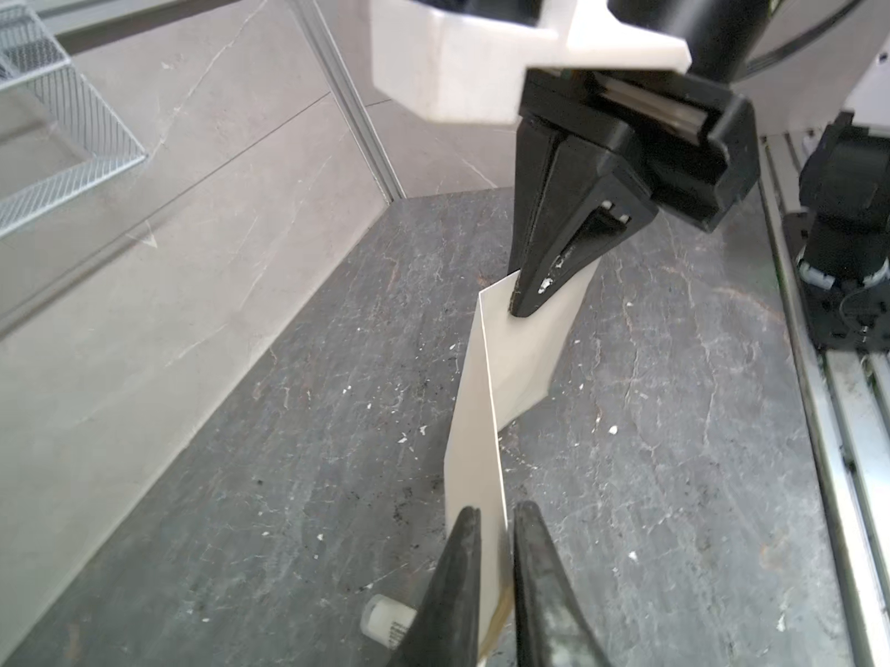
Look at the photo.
### Side offset from my fingertips to the paper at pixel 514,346? Roughly is fine.
12mm to the right

### For the small white tube at pixel 388,617, give the up-or-down offset from the gripper's boresight in the wrist image.
1) 229mm down
2) 229mm up
1

### Sideways distance, fingertips to the small white tube at pixel 388,617?
1) 80mm to the left
2) 80mm to the right
1

